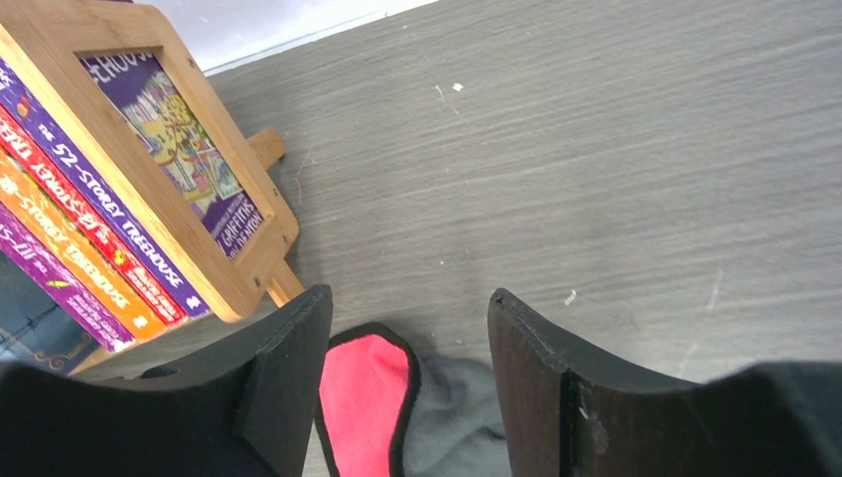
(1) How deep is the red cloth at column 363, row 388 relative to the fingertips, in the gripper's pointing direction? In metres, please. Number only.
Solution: 0.047
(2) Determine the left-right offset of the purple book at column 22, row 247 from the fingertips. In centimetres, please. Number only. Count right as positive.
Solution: -22.7
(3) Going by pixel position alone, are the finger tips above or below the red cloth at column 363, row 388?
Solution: above
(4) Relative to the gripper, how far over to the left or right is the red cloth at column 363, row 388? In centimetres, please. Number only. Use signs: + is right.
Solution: -3.7
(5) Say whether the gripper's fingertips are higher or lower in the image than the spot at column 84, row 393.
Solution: higher
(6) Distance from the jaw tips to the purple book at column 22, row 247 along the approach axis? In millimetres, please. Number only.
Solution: 76
